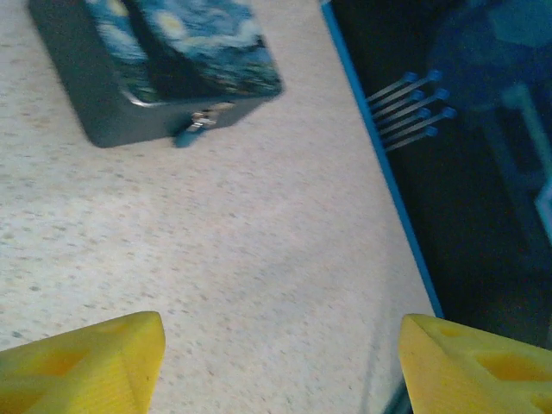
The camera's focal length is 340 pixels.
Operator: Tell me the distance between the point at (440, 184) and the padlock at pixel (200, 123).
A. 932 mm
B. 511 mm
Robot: B. 511 mm
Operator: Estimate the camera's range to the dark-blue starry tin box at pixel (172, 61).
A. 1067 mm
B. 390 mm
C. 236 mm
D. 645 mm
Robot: C. 236 mm
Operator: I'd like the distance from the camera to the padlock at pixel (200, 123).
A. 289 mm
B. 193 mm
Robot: A. 289 mm
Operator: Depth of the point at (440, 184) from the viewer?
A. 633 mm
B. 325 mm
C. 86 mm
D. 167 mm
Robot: A. 633 mm
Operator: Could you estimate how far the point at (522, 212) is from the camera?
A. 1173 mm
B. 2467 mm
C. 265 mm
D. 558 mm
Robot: D. 558 mm
